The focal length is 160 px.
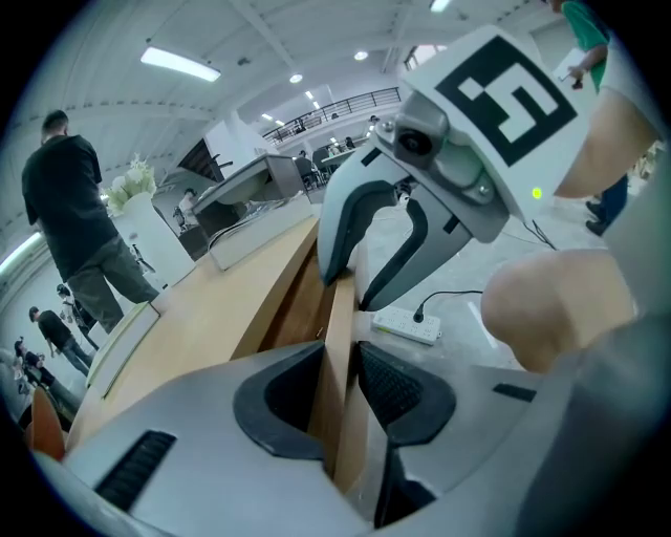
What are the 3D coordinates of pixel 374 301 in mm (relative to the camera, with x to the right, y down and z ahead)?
(27, 27, 119)

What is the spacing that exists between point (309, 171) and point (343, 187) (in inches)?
146.83

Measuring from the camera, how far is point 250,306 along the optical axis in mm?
101

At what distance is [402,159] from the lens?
0.276 ft

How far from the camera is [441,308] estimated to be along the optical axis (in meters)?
0.50

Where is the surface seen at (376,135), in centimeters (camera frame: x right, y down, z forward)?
(2.5, -8.9, 8.8)

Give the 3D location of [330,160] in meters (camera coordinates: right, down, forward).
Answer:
(-0.144, -1.746, 2.334)

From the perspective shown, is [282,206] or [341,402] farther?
[282,206]

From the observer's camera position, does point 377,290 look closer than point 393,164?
No

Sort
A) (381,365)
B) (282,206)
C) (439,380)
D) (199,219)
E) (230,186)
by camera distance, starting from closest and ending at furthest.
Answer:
(439,380), (381,365), (282,206), (230,186), (199,219)

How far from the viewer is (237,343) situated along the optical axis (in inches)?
2.94

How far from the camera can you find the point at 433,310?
19.96 inches

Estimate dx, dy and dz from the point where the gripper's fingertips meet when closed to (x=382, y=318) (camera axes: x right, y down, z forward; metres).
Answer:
(0.147, 0.136, 0.438)

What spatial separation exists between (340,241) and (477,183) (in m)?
0.10

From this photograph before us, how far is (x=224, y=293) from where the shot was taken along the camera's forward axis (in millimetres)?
140

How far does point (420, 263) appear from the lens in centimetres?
10.1

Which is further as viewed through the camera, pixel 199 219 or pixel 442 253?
pixel 199 219

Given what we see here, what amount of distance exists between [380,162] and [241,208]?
1.54 metres

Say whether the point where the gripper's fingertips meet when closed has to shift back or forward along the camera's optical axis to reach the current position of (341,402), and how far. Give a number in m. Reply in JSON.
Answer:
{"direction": "back", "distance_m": 0.043}

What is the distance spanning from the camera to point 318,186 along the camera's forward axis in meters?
3.61

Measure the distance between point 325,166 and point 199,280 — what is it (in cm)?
284.5

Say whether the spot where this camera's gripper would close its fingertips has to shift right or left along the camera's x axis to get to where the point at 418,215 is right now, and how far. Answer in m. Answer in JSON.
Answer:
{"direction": "right", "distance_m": 0.046}

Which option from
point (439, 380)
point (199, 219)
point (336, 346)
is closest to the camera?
point (439, 380)

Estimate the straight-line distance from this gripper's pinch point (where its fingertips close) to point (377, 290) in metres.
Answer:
0.04

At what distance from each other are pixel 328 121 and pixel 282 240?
582.2cm

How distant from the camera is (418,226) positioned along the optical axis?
4.02 inches

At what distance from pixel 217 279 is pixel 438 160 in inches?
9.80
